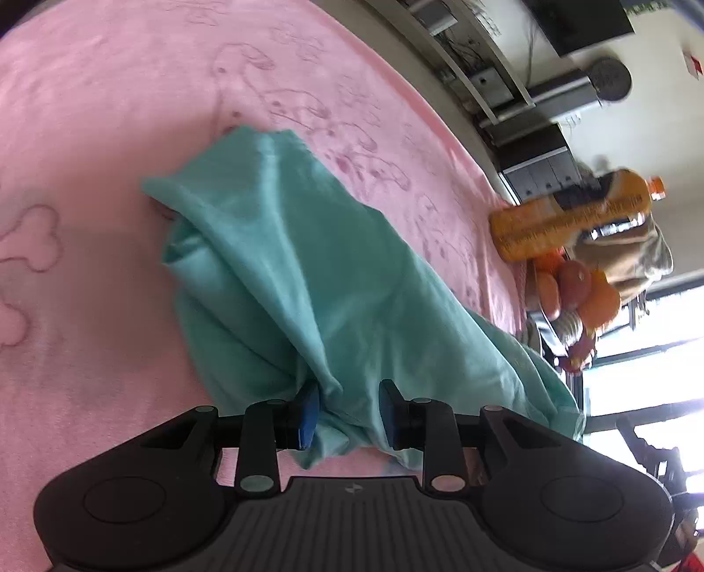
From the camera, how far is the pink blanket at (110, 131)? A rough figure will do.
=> about 11 centimeters
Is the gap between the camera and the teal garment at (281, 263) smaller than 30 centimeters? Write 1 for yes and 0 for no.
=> 1
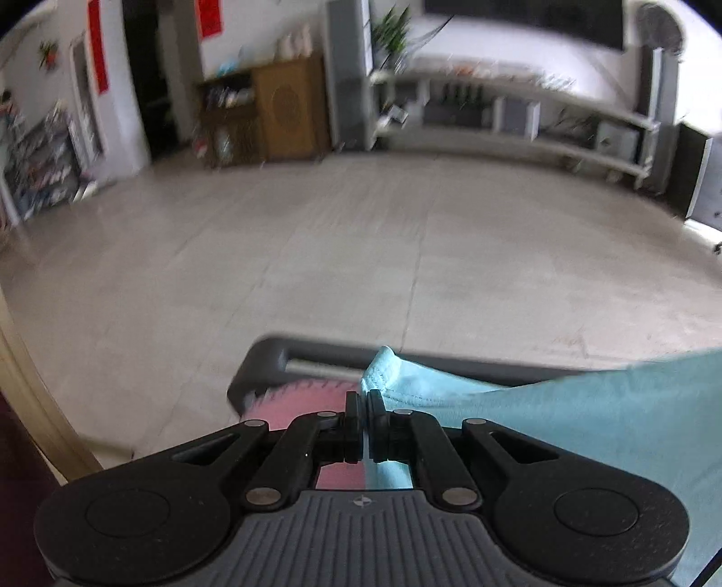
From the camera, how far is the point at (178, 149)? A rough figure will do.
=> about 259 centimeters
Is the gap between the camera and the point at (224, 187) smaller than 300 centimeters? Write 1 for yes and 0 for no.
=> 1
